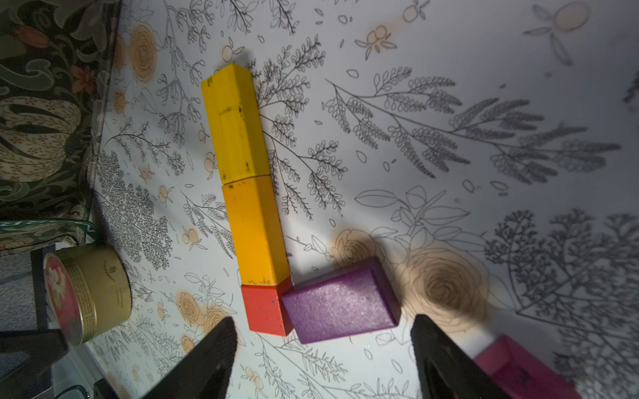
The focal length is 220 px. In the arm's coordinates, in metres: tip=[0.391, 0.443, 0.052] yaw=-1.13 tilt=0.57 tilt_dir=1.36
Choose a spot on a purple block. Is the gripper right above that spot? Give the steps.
Purple block: at (342, 303)
Spot straight below the gripper: (341, 304)
Offset right in the image ~ 0.000 m
Offset up in the image ~ 0.001 m
Image right, in the arm's axes = (cos(yaw), sin(yaw)) = (cos(-1.13), sin(-1.13)) = (0.427, -0.904)
Image up, in the arm's axes = (-sin(yaw), cos(yaw)) = (0.904, 0.427)
Move = offset right * image right + offset up * image up = 0.000 * (0.427, -0.904) + 0.001 * (0.904, 0.427) = (0.001, 0.000) m
Target = tip + move = (0.391, 0.443) + (0.001, 0.000) = (0.392, 0.443) m
Length of the move = sqrt(0.001**2 + 0.000**2) = 0.001 m
Lined up (within 0.02 m)? 0.001 < 0.02, so yes
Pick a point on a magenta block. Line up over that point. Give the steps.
Magenta block: at (518, 369)
Spot straight below the gripper: (341, 304)
Offset right in the image ~ 0.071 m
Offset up in the image ~ -0.005 m
Image right, in the arm's axes = (cos(yaw), sin(yaw)) = (cos(-1.13), sin(-1.13)) = (0.427, -0.904)
Image up, in the arm's axes = (-sin(yaw), cos(yaw)) = (0.904, 0.427)
Move = offset right * image right + offset up * image up = 0.071 * (0.427, -0.904) + (-0.005) * (0.904, 0.427) = (0.026, -0.066) m
Target = tip + move = (0.391, 0.443) + (0.026, -0.066) = (0.417, 0.377) m
Length of the move = sqrt(0.026**2 + (-0.066)**2) = 0.071 m
Lined up to begin with (within 0.02 m)? 0.071 >= 0.02, so no
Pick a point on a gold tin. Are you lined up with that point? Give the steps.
Gold tin: at (87, 293)
Spot straight below the gripper: (341, 304)
Offset right in the image ~ -0.262 m
Offset up in the image ~ -0.052 m, after correcting for the viewing angle (in raw pixels, the point is above the landing spot)
Image right, in the arm's axes = (cos(yaw), sin(yaw)) = (cos(-1.13), sin(-1.13)) = (0.427, -0.904)
Image up, in the arm's axes = (-sin(yaw), cos(yaw)) = (0.904, 0.427)
Move = offset right * image right + offset up * image up = -0.262 * (0.427, -0.904) + (-0.052) * (0.904, 0.427) = (-0.159, 0.215) m
Target = tip + move = (0.391, 0.443) + (-0.159, 0.215) = (0.232, 0.658) m
Length of the move = sqrt((-0.159)**2 + 0.215**2) = 0.267 m
Lined up (within 0.02 m)? 0.267 >= 0.02, so no
